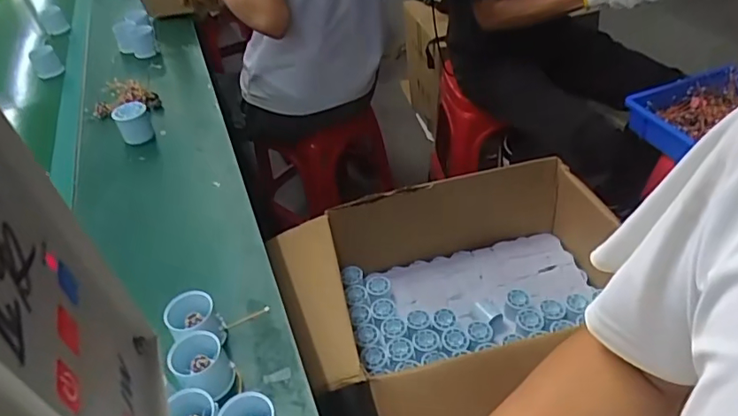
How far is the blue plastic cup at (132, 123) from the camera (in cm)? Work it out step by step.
Endpoints: (124, 103), (146, 142)
Real span ≈ 7.9 cm
Apparent span = sqrt((146 - 124)^2 + (142 - 103)^2) = 45 px
Focal length ≈ 530 px
Distance from the camera = focal length * real span / apparent span = 530 * 7.9 / 45 = 93.0 cm
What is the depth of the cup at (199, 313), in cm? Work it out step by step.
Endpoints: (163, 322), (223, 322)
Real span ≈ 6.5 cm
Apparent span = 223 - 163 = 60 px
Distance from the camera = focal length * real span / apparent span = 530 * 6.5 / 60 = 57.4 cm
